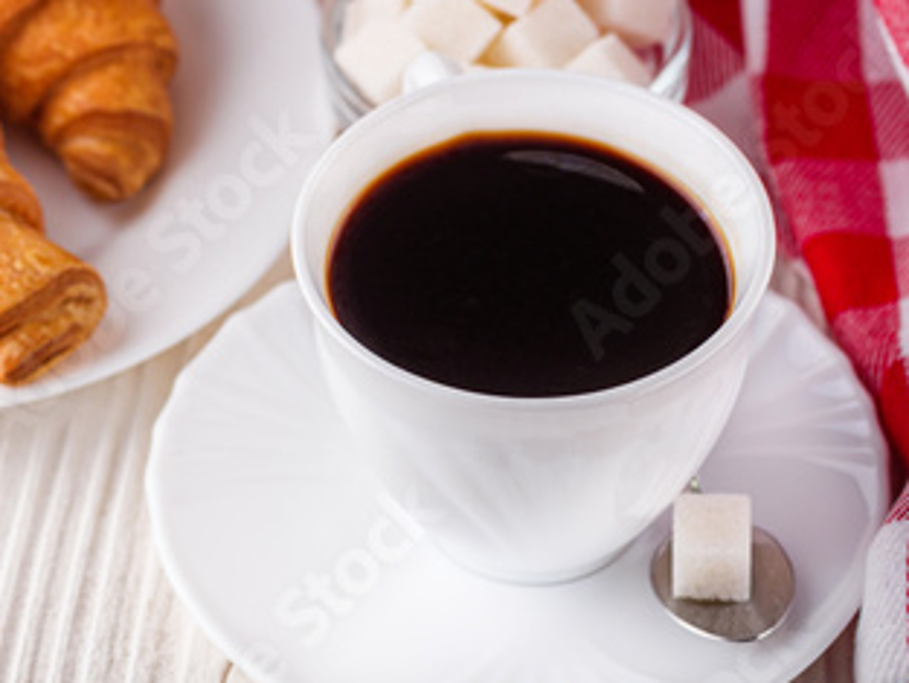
**Question:** Edge to edge, how wide is the white coffee cup, in cm? Roughly is fine. Spell it out.
**Answer:** nine centimetres

**Question:** How far is the white coffee cup from me, looking through this camera, in cm? Roughly is fine. Spell it out.
**Answer:** forty-two centimetres

